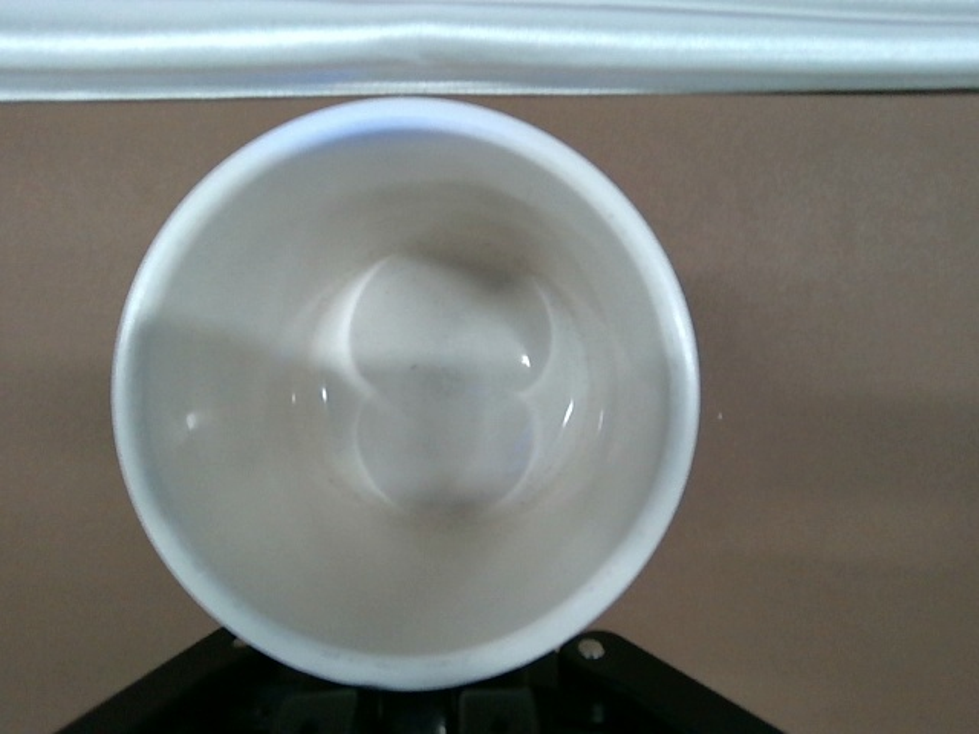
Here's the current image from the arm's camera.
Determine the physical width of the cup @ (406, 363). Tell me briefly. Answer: Around 91mm, I'd say.
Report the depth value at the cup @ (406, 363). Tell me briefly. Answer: Close to 179mm.
